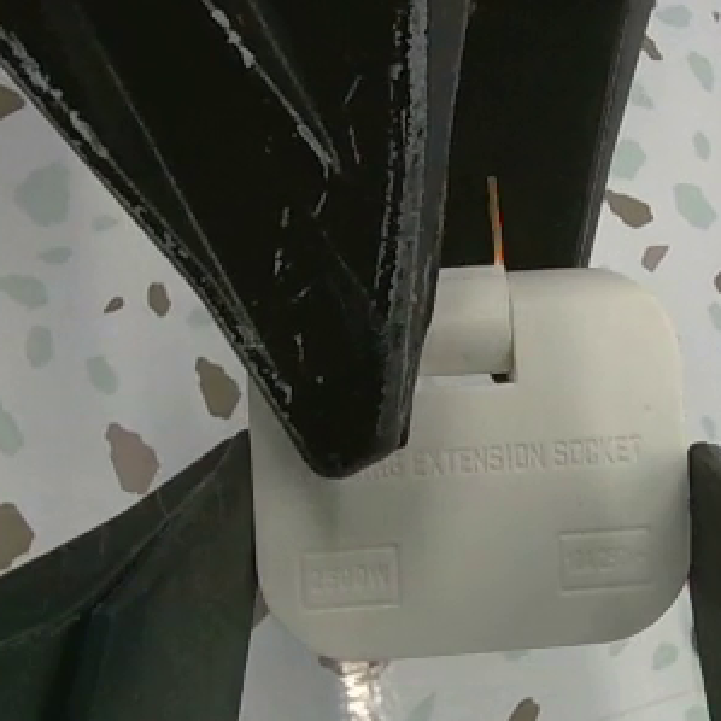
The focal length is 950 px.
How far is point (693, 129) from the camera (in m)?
0.362
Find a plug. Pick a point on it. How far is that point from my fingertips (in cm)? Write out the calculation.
Where the fingertips would meet: at (475, 466), depth: about 14.9 cm
Plug: at (514, 461), depth: about 13.8 cm
Forward = object depth - fingertip depth = 13.8 - 14.9 = -1.1 cm
Right of the fingertips: about 0.6 cm
Down from the fingertips: about -0.2 cm
Straight-line distance = sqrt(forward^2 + right^2 + down^2) = sqrt((-1.1)^2 + 0.6^2 + (-0.2)^2) = 1.3 cm
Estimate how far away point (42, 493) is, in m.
0.251
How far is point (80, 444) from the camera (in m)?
0.258
